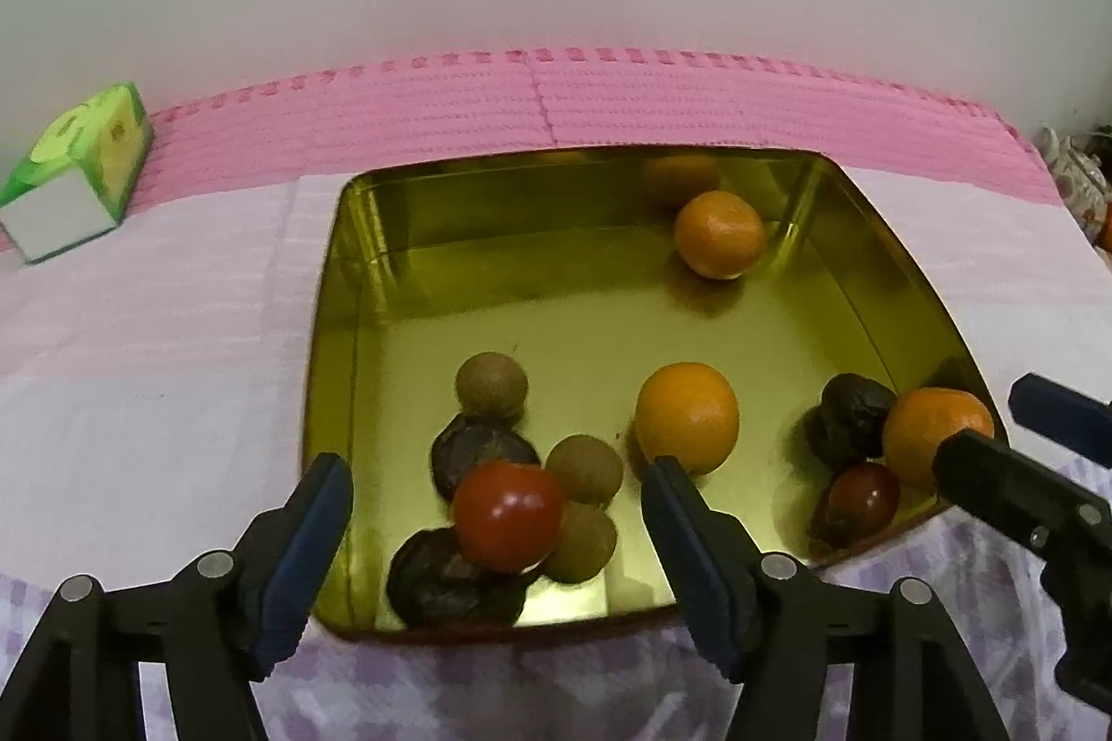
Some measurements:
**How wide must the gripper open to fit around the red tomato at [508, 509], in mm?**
29 mm

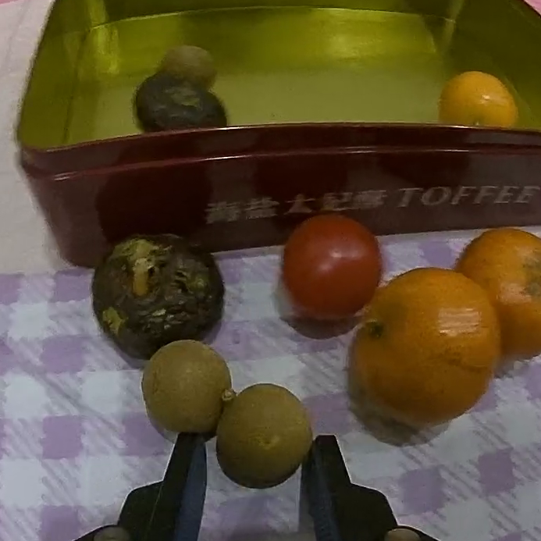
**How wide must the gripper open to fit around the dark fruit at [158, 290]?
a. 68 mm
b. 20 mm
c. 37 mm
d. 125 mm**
c

